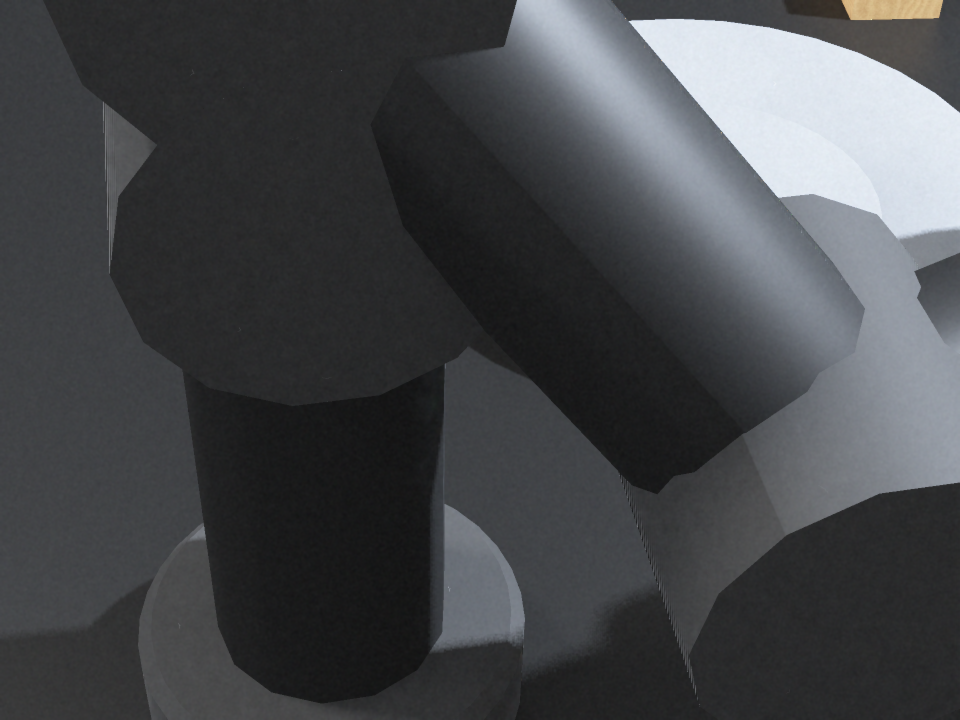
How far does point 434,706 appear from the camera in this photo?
1.455 ft

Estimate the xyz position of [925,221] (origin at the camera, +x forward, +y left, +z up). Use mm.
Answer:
(647, -174, 54)

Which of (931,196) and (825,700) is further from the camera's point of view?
(931,196)

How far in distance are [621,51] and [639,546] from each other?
0.249 metres

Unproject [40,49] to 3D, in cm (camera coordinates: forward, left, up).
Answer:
(74.4, 19.8, 14.0)

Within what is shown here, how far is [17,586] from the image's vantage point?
20.31 inches

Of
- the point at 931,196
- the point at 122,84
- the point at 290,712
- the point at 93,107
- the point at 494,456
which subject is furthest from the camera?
the point at 93,107

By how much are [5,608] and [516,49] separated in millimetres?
290

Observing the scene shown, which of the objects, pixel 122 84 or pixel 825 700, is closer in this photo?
pixel 122 84

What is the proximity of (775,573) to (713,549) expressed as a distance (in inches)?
0.52

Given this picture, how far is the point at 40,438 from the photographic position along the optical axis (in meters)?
0.564

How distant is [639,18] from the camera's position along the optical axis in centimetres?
77.4

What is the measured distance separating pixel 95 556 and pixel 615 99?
0.283 metres

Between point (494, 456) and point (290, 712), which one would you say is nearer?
point (290, 712)

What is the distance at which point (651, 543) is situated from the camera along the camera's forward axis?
0.348 meters

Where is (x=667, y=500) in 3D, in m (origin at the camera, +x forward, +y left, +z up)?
(0.341, -0.039, -0.029)

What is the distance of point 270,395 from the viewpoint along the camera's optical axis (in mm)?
346

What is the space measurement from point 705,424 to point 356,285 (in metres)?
0.075

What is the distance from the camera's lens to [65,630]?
1.652 ft

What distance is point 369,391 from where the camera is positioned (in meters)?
0.351

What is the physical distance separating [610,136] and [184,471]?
0.285 metres

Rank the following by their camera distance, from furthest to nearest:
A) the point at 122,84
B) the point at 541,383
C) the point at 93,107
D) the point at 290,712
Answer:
the point at 93,107
the point at 290,712
the point at 541,383
the point at 122,84

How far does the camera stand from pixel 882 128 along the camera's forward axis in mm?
693
